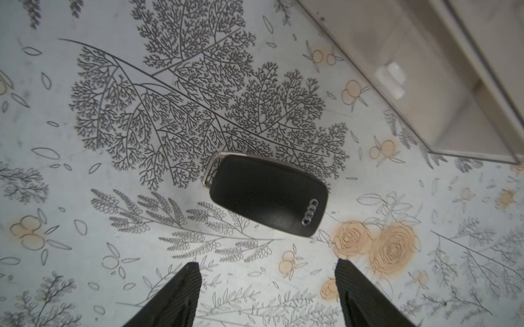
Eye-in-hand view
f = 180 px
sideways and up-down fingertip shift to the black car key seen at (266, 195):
right: 1 millimetre / up: 31 millimetres
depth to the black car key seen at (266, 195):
97 millimetres
